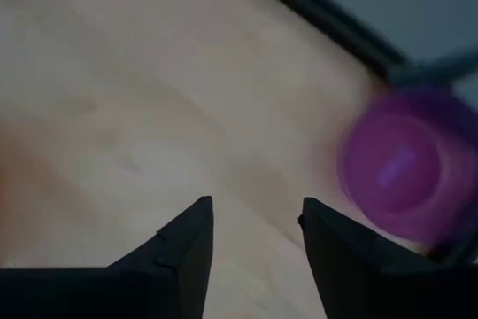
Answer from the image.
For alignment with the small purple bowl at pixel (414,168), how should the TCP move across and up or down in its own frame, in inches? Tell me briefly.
It's 6.3 inches to the right and 1.7 inches down.
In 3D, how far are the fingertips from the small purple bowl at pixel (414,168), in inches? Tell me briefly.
I'd put it at 8.7 inches.
